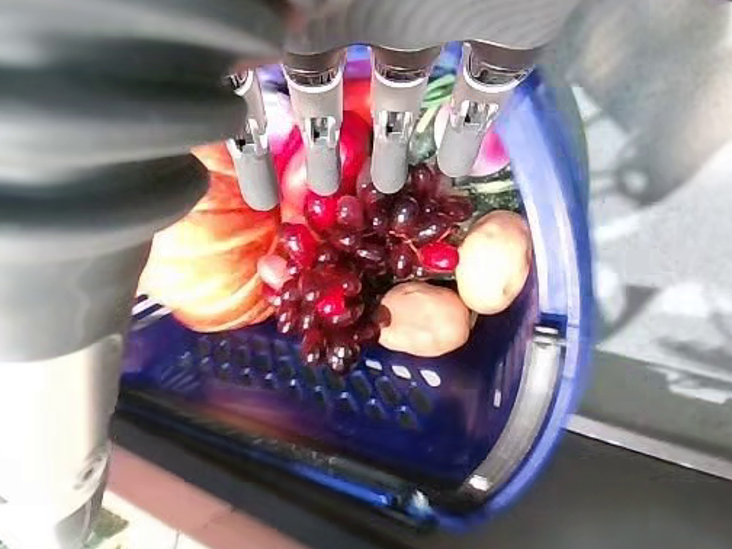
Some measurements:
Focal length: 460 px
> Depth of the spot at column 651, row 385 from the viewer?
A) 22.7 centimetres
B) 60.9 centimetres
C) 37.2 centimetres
B
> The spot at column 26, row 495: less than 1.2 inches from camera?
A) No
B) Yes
A
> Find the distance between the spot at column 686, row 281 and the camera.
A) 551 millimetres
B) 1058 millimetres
A
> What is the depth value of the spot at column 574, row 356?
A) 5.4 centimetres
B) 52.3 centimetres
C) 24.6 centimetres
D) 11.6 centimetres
C
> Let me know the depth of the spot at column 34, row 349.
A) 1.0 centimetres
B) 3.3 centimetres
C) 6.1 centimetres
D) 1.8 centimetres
C
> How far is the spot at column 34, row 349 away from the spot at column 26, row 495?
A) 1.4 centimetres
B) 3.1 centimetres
B
